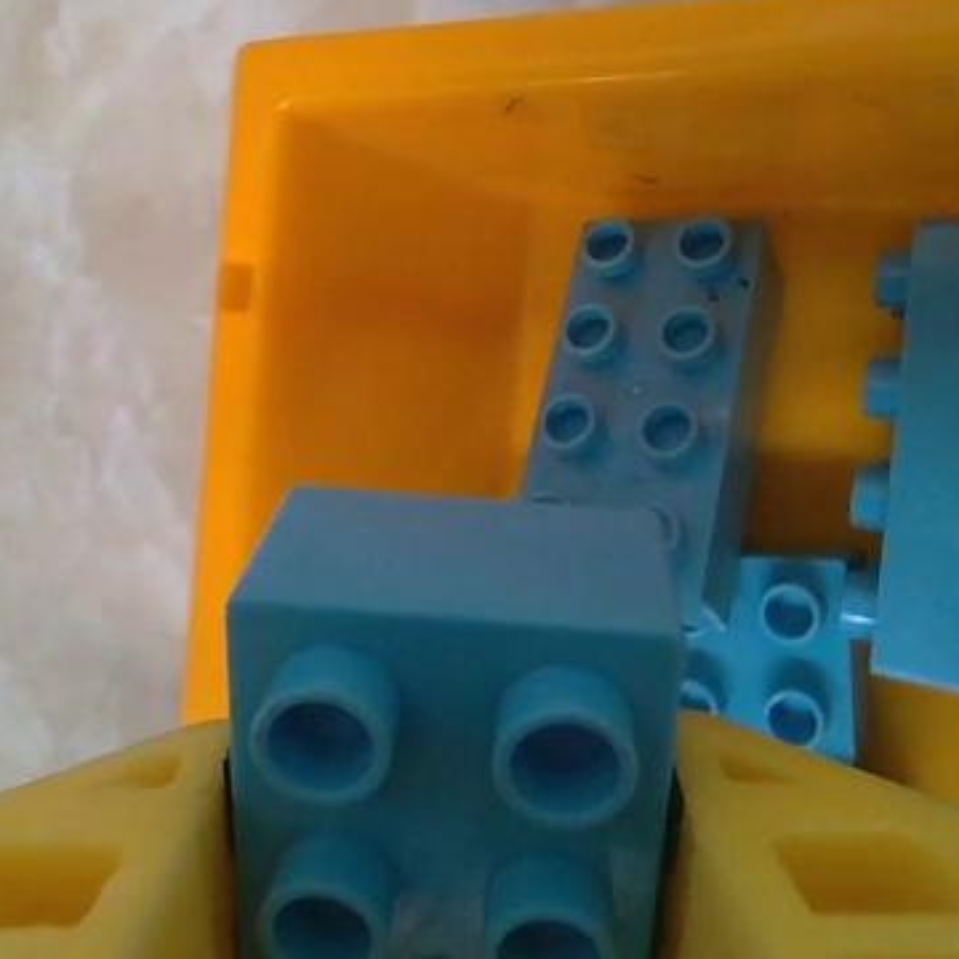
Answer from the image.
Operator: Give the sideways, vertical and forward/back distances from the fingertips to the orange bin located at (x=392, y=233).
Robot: It's 0.8 cm left, 2.0 cm up and 9.1 cm forward.
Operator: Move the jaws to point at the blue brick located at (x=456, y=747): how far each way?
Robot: That's 0.0 cm right and 1.7 cm up.
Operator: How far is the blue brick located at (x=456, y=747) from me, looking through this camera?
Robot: That's 7.3 cm.
